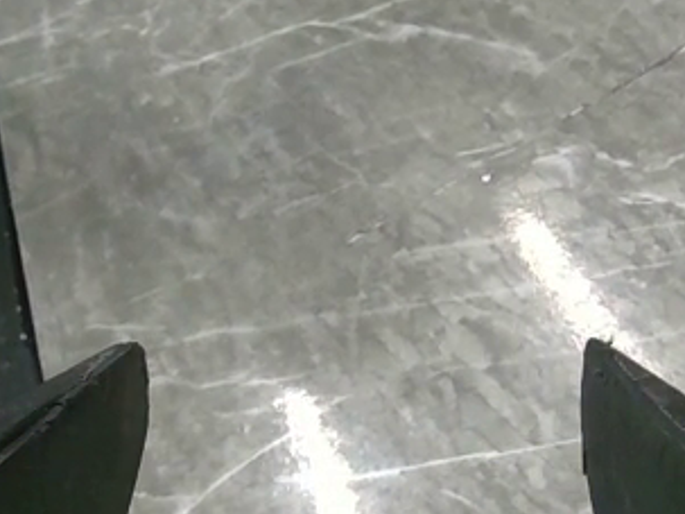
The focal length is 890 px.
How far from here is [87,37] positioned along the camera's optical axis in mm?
625

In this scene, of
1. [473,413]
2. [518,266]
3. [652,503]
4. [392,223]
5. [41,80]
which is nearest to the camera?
[652,503]

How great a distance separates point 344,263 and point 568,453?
5.79 inches

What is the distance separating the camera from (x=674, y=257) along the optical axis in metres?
0.38

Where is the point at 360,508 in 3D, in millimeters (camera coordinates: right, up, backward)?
(8, -106, -375)

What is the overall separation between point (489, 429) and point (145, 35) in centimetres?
37.2

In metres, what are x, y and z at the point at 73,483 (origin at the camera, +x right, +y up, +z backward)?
(-0.035, -0.029, -0.117)

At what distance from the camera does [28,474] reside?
10.3 cm

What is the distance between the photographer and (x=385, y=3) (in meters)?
0.53

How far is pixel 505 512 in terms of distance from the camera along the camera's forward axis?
35.1cm

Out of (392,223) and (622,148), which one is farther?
(392,223)

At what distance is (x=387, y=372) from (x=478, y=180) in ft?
0.35

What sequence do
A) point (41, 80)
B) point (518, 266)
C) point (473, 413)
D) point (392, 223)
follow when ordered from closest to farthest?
point (473, 413) → point (518, 266) → point (392, 223) → point (41, 80)

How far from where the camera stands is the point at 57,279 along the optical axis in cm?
51.5

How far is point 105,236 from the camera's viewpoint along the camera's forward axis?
1.699 ft

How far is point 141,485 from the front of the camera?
1.389 ft

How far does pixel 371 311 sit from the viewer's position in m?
0.42

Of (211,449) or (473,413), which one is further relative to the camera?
(211,449)

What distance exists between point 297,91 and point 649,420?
0.43 metres

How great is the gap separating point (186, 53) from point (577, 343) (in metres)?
0.33

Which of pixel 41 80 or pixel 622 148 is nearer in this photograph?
pixel 622 148

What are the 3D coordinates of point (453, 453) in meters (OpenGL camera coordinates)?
(0.047, -0.083, -0.372)

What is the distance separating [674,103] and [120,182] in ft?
1.03
